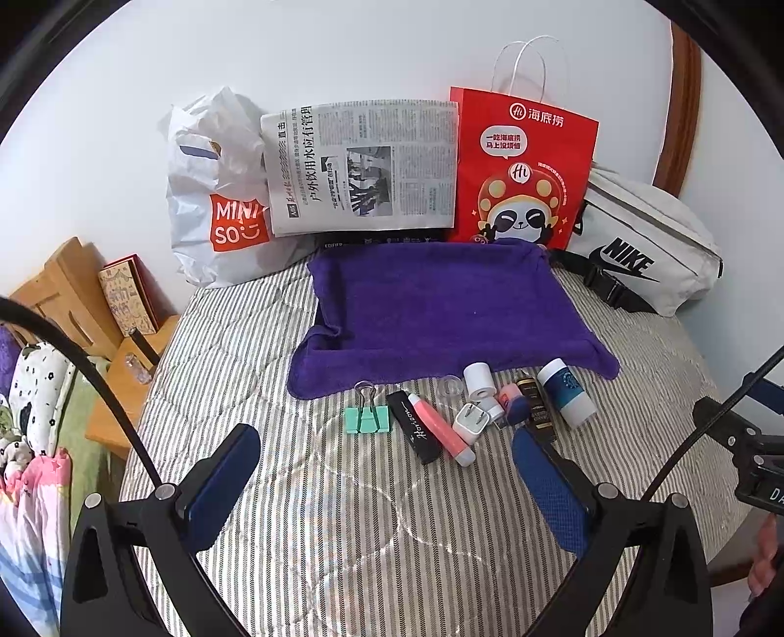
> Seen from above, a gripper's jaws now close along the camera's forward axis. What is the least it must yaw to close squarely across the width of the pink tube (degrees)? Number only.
52
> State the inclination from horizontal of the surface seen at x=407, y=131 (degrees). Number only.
80
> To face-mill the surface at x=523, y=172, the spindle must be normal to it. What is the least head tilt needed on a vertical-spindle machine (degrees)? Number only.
79
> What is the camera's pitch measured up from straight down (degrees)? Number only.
46
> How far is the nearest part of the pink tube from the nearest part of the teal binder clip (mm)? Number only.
23
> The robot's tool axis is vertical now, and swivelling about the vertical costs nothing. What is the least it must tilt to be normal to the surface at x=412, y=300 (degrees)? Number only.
3
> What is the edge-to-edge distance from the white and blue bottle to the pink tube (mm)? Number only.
105
